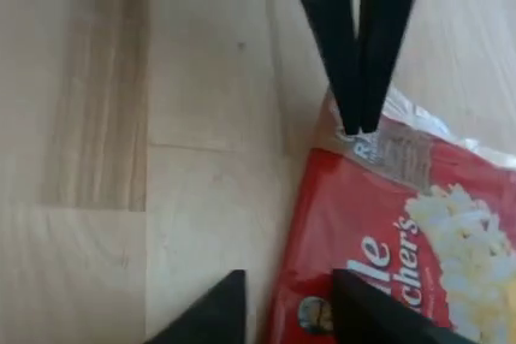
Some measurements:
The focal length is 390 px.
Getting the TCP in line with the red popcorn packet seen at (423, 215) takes 44 mm right and 13 mm up.
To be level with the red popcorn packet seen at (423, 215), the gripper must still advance 20 mm.
